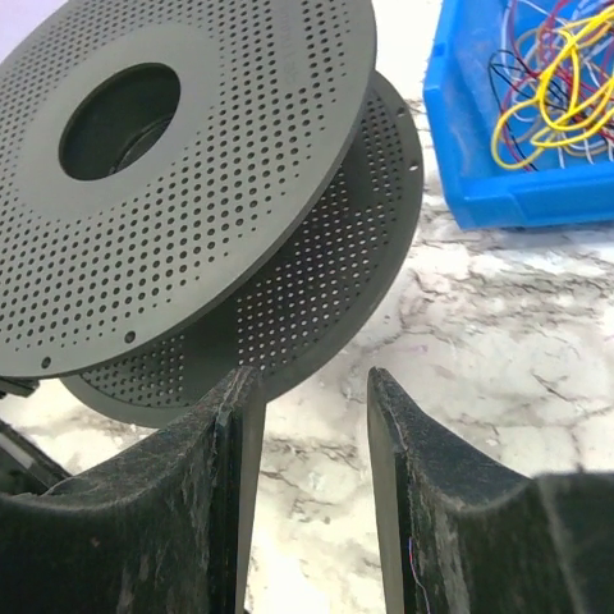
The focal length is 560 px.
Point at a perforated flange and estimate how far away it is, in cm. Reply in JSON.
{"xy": [294, 314], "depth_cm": 21.1}
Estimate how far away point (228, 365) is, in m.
0.212
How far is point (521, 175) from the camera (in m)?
0.321
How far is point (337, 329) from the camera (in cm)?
20.2
